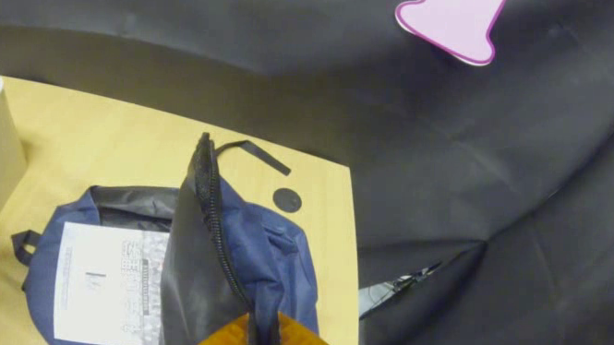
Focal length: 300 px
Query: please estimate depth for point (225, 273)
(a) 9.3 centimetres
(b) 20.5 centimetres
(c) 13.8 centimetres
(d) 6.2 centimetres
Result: c
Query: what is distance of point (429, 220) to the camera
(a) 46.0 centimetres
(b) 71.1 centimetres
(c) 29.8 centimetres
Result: b
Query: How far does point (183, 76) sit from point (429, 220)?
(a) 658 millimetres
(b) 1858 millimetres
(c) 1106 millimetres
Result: a
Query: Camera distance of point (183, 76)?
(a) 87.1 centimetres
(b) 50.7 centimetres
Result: b
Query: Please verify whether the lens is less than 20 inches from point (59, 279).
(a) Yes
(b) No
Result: a
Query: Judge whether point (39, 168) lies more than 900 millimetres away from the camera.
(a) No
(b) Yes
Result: a
